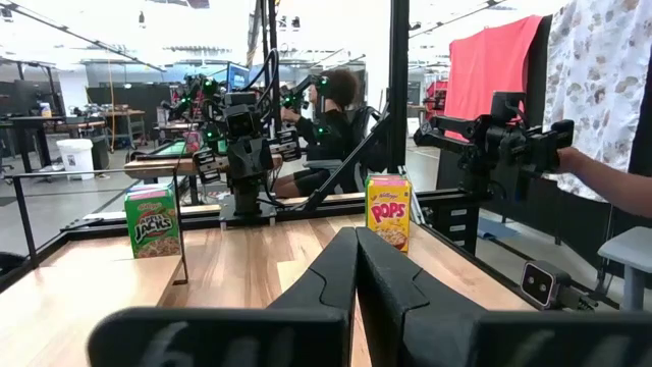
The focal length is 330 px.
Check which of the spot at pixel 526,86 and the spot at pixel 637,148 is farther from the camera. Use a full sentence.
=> As for the spot at pixel 526,86 and the spot at pixel 637,148, the farther away is the spot at pixel 526,86.
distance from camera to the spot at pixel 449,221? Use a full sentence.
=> The spot at pixel 449,221 sits 0.87 m from the camera.
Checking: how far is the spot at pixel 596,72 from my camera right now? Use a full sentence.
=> The camera sees the spot at pixel 596,72 at a depth of 1.82 m.
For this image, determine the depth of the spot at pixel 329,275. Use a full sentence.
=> The distance from the camera to the spot at pixel 329,275 is 0.07 m.
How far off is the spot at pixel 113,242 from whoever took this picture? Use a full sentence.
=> The spot at pixel 113,242 sits 0.66 m from the camera.
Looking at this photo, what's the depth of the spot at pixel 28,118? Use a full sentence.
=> The camera sees the spot at pixel 28,118 at a depth of 4.12 m.
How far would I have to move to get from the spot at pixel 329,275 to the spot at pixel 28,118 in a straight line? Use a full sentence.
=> The distance of the spot at pixel 329,275 from the spot at pixel 28,118 is about 5.62 m.
